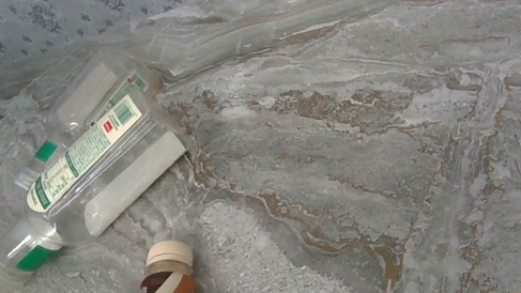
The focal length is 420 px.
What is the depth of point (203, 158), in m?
0.38
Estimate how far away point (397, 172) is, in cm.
29.6
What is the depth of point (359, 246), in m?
0.28
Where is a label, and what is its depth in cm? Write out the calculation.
Position in the image: (51, 185)
Endpoints: (29, 206), (134, 104)
Size in the image = √((134 - 29)² + (206 - 104)²) = 146 px
Physical size ≈ 11.7 cm
Distance = focal length × physical size / size in the image = 420 × 11.7 / 146 = 33.7 cm
